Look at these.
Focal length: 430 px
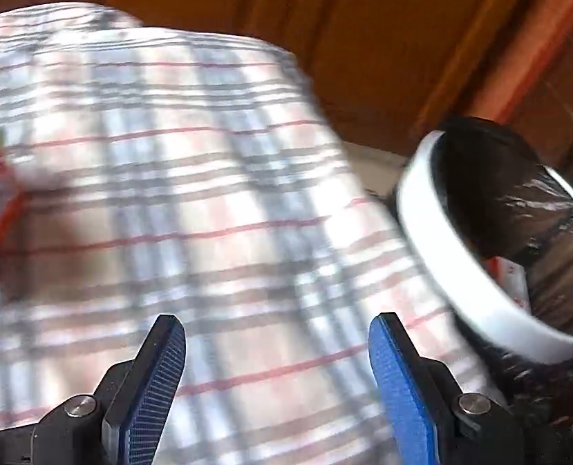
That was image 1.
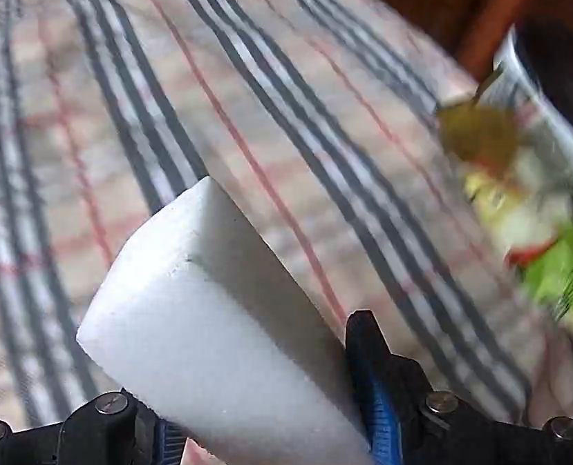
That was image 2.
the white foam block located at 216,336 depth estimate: 7 cm
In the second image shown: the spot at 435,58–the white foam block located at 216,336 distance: 21 cm
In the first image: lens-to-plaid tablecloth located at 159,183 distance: 23 cm
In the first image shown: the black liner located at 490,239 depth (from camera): 38 cm
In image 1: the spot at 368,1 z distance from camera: 74 cm
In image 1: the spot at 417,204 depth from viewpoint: 26 cm
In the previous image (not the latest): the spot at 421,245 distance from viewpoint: 25 cm
